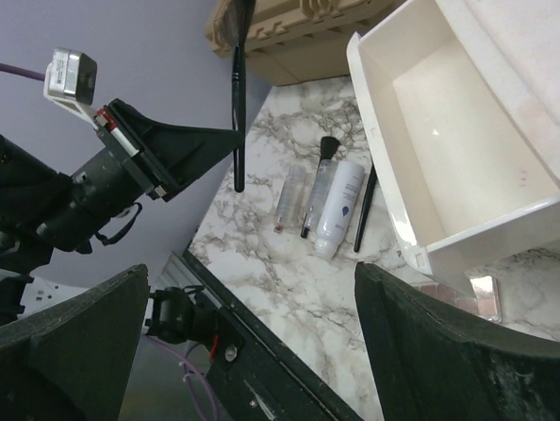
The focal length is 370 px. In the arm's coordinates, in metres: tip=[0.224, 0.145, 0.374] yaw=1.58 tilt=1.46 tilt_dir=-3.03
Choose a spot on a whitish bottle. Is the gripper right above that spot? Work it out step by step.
Whitish bottle: pixel (339, 209)
Where the gripper would land: (509, 372)
Offset right in the image: about -0.147 m
Offset up in the image: about 0.249 m
Image right, in the arm's axes = (cos(yaw), sin(yaw)) = (cos(1.58), sin(1.58)) = (-0.009, 1.000)
Image up, in the arm's axes = (-sin(yaw), cos(yaw)) = (-1.000, -0.009)
Move = offset right * image right + offset up * image up = -0.147 * (-0.009, 1.000) + 0.249 * (-1.000, -0.009) = (-0.248, -0.149) m
New position = tip + move = (0.224, 0.145) + (-0.248, -0.149) = (-0.024, -0.004) m
Distance to move = sqrt((-0.248)^2 + (-0.149)^2) = 0.289 m
Lined up (within 0.02 m)? 0.289 >= 0.02, so no
